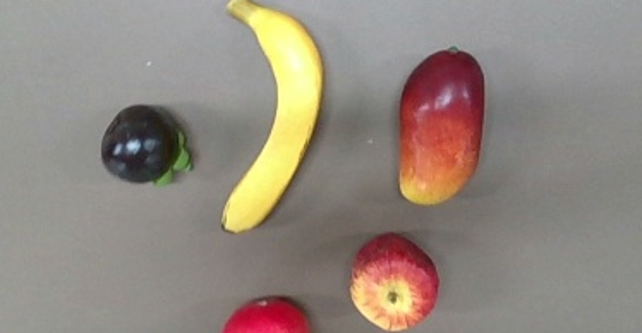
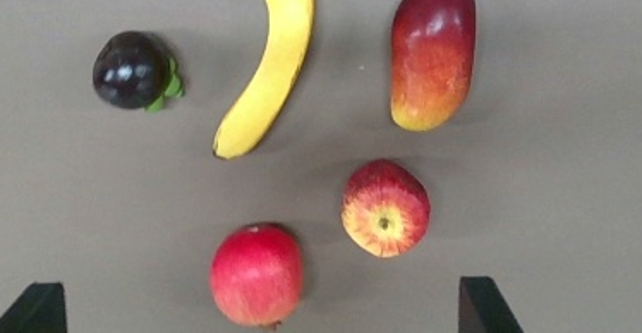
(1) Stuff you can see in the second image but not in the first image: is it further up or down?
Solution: down
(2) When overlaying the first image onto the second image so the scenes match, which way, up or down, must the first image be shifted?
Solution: up
